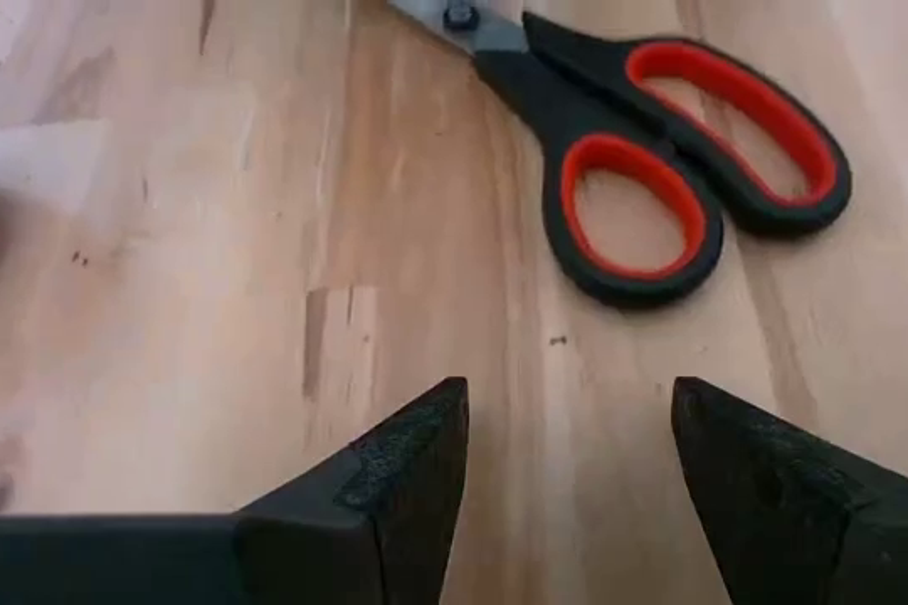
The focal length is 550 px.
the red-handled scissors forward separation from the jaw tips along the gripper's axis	6.7cm
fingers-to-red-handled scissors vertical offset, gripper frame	up by 6.4cm
